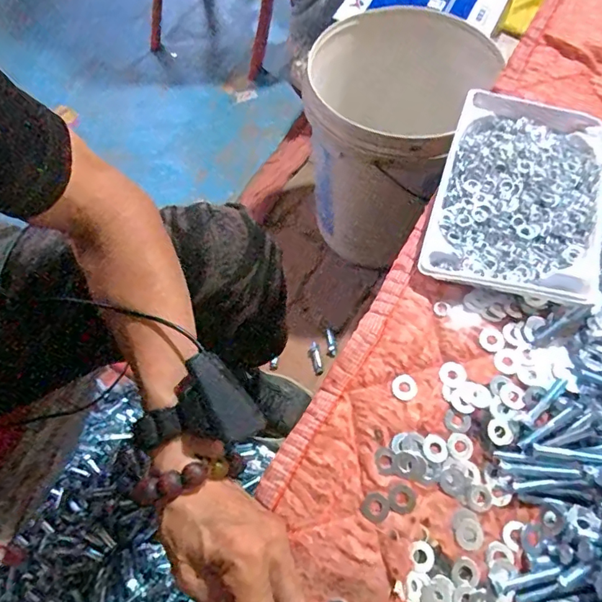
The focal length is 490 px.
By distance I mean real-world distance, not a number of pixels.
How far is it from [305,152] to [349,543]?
91.4 cm

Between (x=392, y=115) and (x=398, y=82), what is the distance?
6.6cm

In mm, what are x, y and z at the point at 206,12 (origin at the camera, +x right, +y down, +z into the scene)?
(-235, -718, 1228)

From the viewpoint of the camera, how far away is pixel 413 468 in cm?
40.3

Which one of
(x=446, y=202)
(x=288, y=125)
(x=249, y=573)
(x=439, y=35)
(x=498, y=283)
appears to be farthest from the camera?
(x=288, y=125)

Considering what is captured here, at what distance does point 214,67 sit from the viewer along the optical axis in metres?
1.211

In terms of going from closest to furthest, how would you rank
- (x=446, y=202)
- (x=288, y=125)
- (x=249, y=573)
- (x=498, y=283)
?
(x=249, y=573) → (x=498, y=283) → (x=446, y=202) → (x=288, y=125)

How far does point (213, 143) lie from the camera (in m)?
1.213

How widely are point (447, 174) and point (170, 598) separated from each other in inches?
26.46

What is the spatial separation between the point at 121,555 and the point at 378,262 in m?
0.638

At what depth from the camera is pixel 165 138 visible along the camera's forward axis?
4.049 ft

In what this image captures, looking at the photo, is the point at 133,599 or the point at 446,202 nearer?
the point at 446,202

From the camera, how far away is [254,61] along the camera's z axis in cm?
117.2

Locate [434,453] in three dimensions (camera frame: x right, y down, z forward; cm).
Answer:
(11.0, 12.5, 40.7)

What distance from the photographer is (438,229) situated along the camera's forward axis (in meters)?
0.479

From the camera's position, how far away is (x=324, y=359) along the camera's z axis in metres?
0.920

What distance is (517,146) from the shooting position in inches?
19.46

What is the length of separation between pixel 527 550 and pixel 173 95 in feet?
3.977

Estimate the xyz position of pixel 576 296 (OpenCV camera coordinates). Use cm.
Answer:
(23.8, -0.4, 42.7)

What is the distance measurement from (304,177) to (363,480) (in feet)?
2.725

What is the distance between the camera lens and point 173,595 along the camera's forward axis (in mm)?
700

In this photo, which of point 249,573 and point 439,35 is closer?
point 249,573
